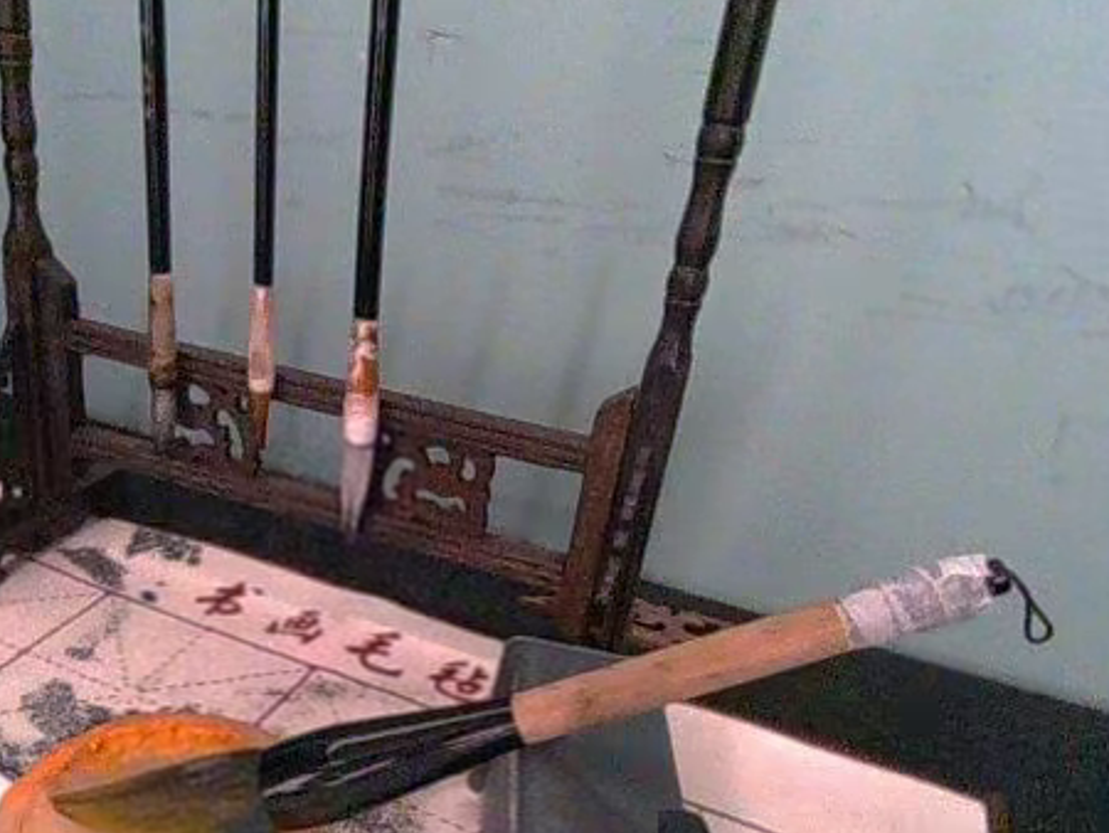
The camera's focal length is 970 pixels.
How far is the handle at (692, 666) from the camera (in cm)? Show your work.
True size ≈ 11.8 cm
Endpoints: (515, 720), (1001, 575)
Size in the image = √((1001 − 515)² + (720 − 575)²) = 507 px
Distance = focal length × true size ÷ size in the image = 970 × 11.8 ÷ 507 = 22.6 cm
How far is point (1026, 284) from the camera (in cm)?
34.9
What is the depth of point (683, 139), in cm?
37.7
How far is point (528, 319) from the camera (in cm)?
43.7
